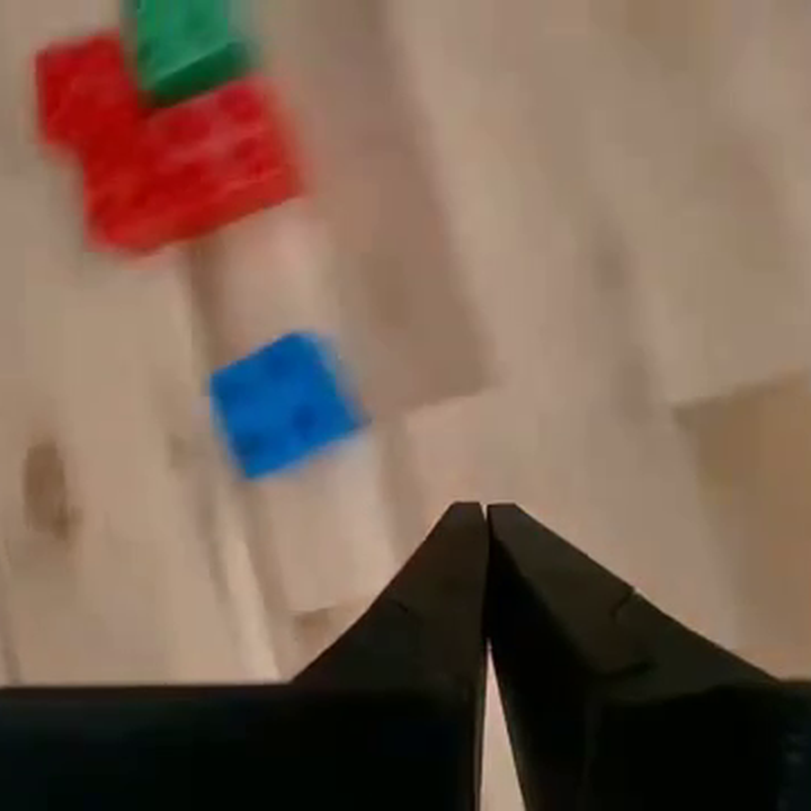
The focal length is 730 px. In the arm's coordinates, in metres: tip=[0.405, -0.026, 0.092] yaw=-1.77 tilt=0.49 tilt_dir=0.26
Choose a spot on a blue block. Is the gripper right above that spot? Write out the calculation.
Blue block: pixel (287, 404)
Spot straight below the gripper: (545, 499)
Gap right in the image ≈ -0.070 m
Gap up in the image ≈ 0.027 m
Image right, in the arm's axes = (cos(yaw), sin(yaw)) = (cos(-1.77), sin(-1.77)) = (-0.198, -0.980)
Image up, in the arm's axes = (-sin(yaw), cos(yaw)) = (0.980, -0.198)
Move = gap right * image right + gap up * image up = -0.070 * (-0.198, -0.980) + 0.027 * (0.980, -0.198) = (0.040, 0.063) m
Target = tip + move = (0.405, -0.026) + (0.040, 0.063) = (0.445, 0.037) m
Length of the move = sqrt(0.040^2 + 0.063^2) = 0.075 m
Lined up (within 0.02 m)? 0.075 >= 0.02, so no
